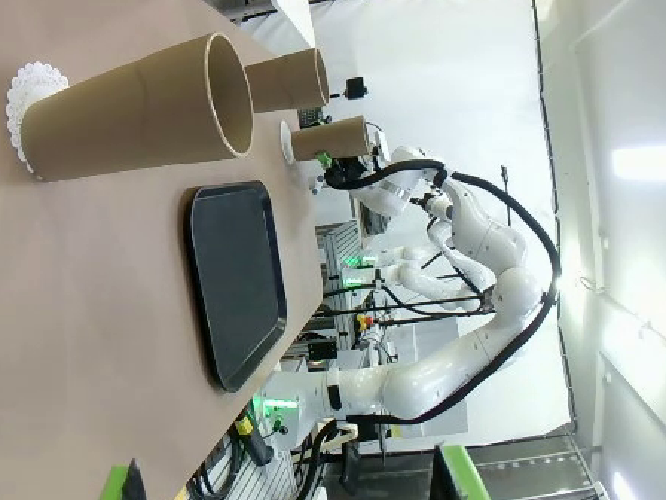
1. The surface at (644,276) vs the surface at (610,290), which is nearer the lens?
the surface at (644,276)
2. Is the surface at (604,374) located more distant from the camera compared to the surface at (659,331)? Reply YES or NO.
YES
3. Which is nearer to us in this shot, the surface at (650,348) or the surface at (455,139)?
the surface at (650,348)
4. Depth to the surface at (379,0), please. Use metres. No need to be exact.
about 3.8 metres
